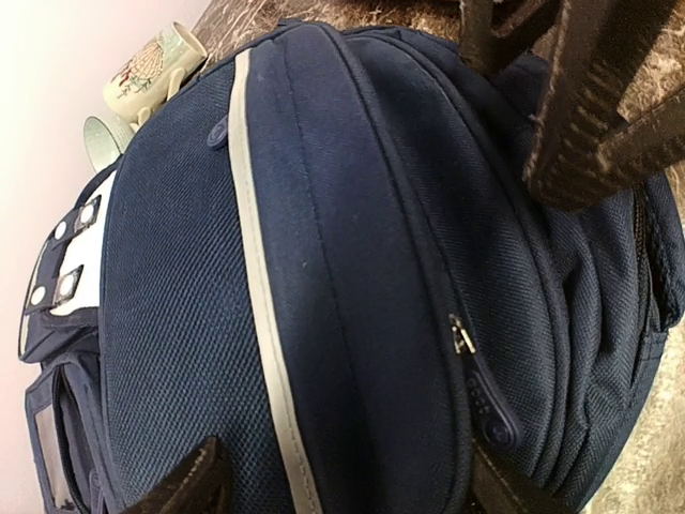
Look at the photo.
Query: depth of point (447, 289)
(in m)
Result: About 0.084 metres
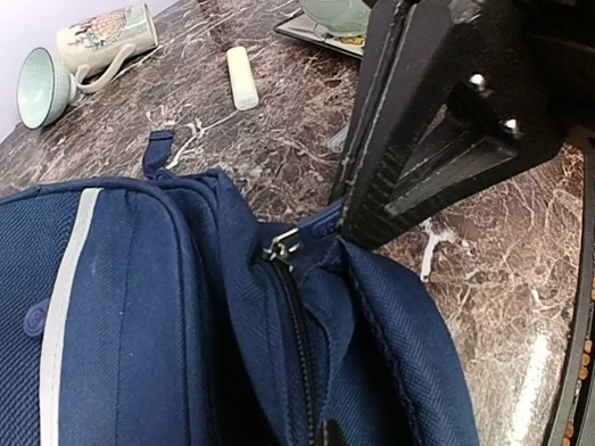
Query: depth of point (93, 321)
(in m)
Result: About 0.111 metres
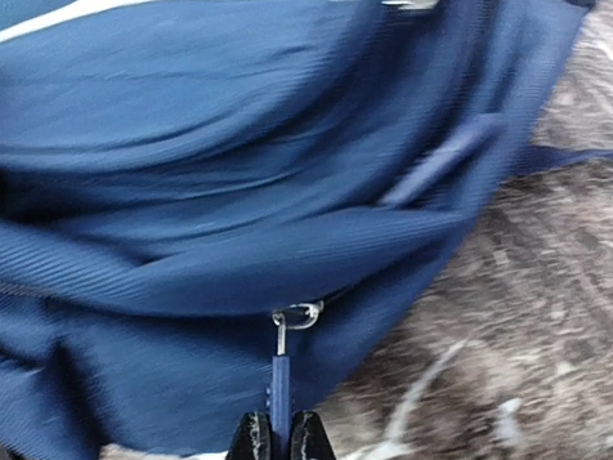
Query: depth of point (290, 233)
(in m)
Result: About 0.090 metres
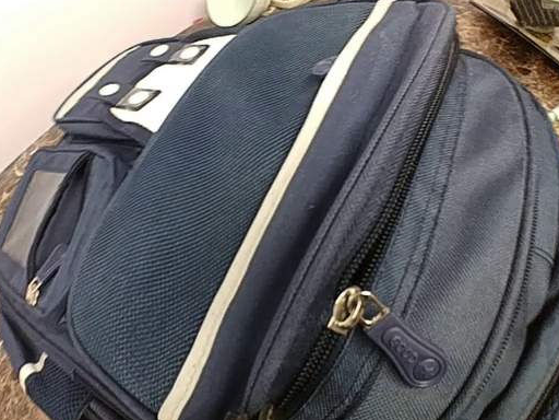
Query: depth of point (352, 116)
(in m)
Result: About 0.136 metres
